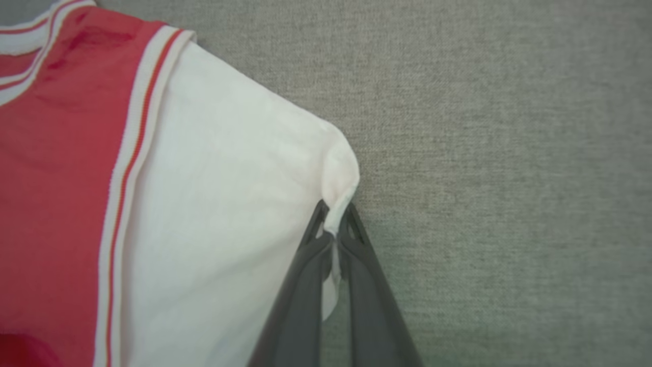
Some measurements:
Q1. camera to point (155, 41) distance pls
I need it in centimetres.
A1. 11.0

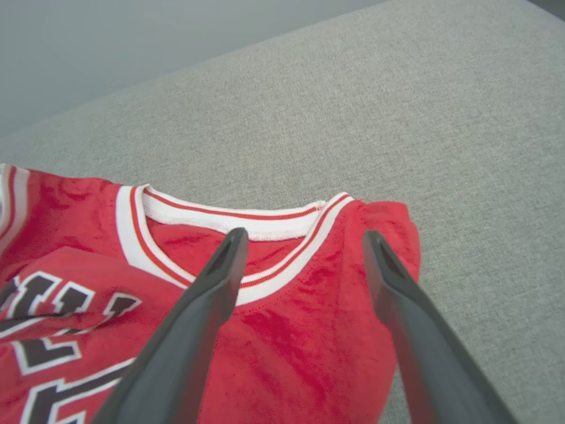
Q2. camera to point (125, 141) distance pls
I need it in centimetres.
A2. 27.5

